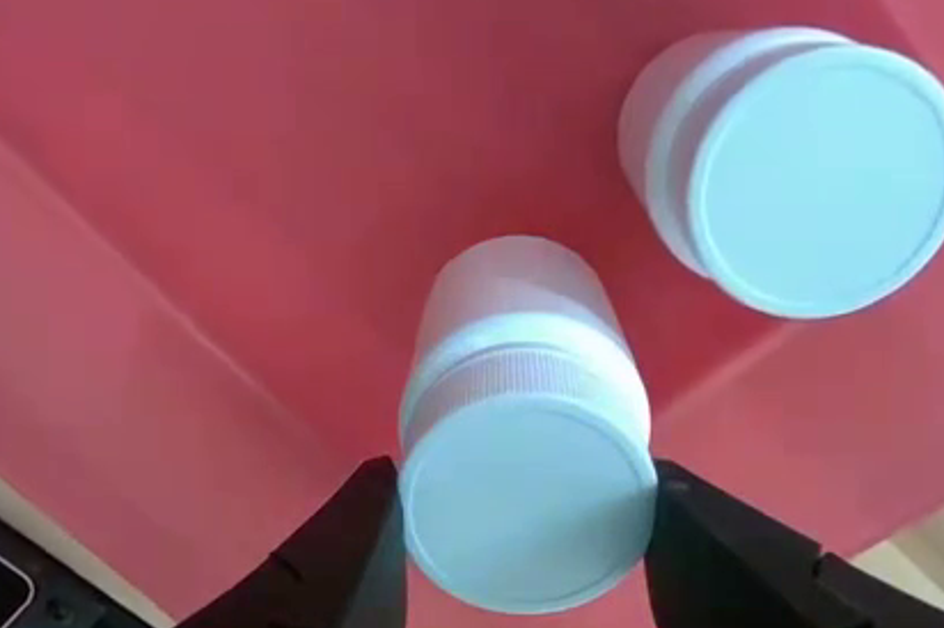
### To get the tool pointing straight at the white-capped pill bottle at (521, 438), which way do I go and by how much? In metres, please.
Left: 0.003 m, then up: 0.012 m

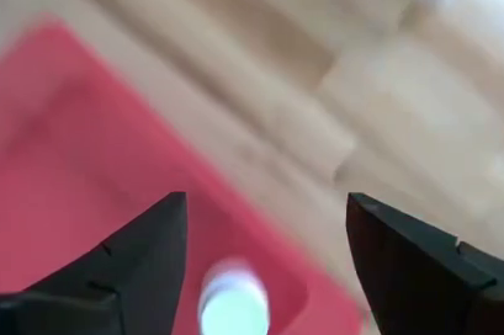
### To get the tool pointing straight at the bottle at (235, 317), which way do I go and by how much? In metres, please.
Left: 0.010 m, then down: 0.105 m

